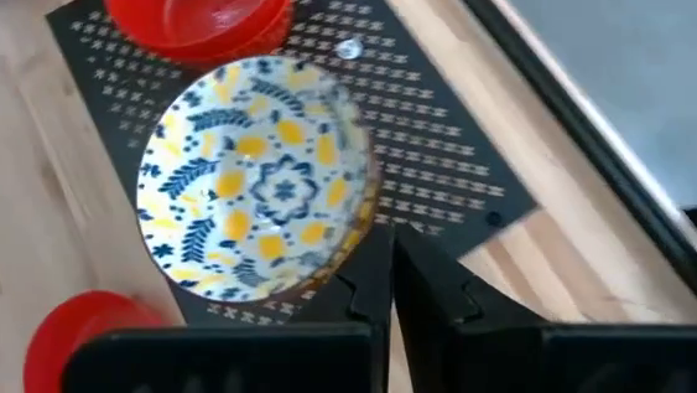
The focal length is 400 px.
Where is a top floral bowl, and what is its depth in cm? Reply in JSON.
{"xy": [254, 177], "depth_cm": 23.2}
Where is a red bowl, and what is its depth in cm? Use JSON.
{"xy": [193, 6], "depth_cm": 29.2}
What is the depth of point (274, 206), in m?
0.231
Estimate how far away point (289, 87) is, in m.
0.208
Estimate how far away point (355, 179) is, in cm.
20.2
